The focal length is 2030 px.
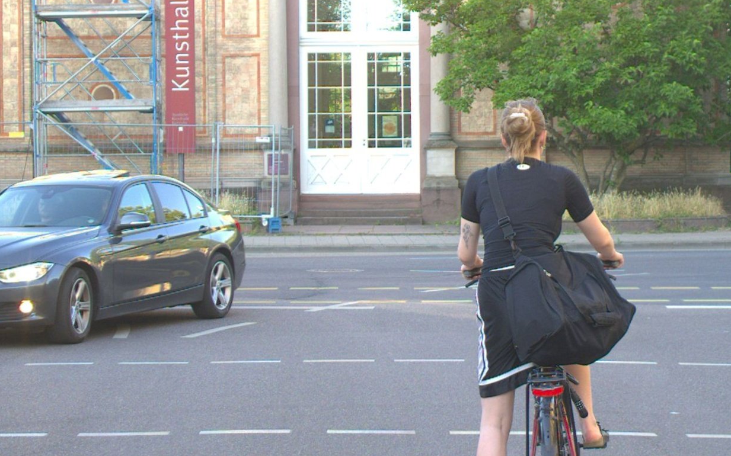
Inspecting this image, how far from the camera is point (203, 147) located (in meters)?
41.5

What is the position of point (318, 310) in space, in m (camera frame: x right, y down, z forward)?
(-0.49, 0.84, 20.97)

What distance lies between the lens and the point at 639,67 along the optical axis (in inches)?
1624

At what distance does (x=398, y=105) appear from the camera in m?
45.1

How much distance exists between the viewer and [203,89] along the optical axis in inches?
1632

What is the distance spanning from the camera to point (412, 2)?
45.1 m

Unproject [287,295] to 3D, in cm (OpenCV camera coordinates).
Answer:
(-87, 76, 2294)

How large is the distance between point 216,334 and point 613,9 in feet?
78.7

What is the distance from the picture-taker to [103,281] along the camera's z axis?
17.5 metres

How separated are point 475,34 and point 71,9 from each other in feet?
28.0

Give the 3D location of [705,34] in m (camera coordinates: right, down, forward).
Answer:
(6.65, -3.77, 39.58)

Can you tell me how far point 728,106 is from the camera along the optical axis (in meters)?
44.6

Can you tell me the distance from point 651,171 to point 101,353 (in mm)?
29482

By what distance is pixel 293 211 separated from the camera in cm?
4056

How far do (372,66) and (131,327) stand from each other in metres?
26.6

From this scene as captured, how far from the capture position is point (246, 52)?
44.8 meters

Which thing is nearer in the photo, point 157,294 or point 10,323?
point 10,323

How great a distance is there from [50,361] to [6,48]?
30688mm

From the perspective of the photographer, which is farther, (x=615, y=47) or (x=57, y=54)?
(x=57, y=54)

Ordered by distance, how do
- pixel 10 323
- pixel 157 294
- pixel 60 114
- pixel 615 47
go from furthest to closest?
pixel 60 114
pixel 615 47
pixel 157 294
pixel 10 323

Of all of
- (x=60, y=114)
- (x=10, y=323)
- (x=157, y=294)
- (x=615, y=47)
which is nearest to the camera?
(x=10, y=323)

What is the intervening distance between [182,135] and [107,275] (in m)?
27.3
